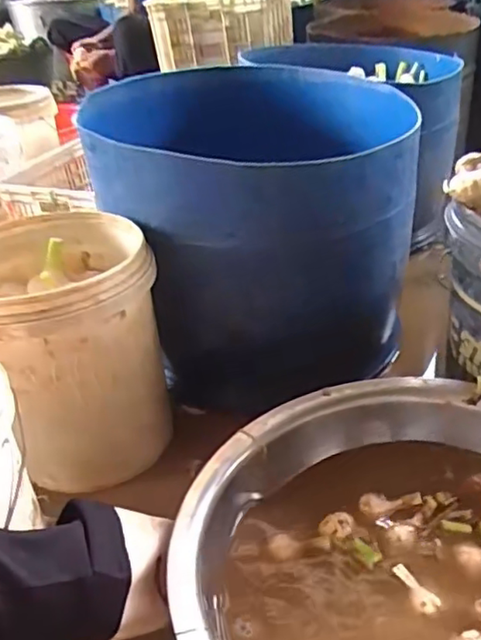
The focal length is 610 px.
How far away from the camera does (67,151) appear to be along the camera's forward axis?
1814 mm

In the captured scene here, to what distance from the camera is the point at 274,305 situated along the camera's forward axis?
1105 millimetres

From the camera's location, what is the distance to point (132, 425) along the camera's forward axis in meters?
0.955

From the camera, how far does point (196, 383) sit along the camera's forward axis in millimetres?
1190

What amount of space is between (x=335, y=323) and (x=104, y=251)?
17.13 inches

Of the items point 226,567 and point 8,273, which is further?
point 8,273

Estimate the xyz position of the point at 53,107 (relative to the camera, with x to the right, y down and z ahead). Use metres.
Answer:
(-0.579, -0.658, 2.051)

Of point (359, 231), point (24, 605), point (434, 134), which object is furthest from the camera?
point (434, 134)

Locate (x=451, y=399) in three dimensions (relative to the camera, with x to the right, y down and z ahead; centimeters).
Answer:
(31.1, 11.7, 87.1)

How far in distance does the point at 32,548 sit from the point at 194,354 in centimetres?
58.7

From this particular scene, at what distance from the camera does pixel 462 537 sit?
0.751 meters

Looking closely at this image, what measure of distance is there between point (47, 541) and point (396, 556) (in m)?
0.417

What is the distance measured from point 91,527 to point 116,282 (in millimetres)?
352

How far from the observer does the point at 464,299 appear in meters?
0.907

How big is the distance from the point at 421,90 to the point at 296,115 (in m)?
0.348

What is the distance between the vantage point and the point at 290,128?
145.1 cm

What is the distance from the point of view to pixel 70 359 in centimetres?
88.0

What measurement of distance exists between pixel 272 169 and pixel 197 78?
59.2cm

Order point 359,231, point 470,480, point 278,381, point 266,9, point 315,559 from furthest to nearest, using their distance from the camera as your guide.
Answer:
point 266,9, point 278,381, point 359,231, point 470,480, point 315,559

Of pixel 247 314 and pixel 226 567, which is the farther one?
pixel 247 314

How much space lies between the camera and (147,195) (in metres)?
1.041

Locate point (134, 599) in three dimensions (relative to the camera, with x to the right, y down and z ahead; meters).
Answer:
(-0.115, 0.304, 0.653)

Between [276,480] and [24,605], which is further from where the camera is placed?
[276,480]
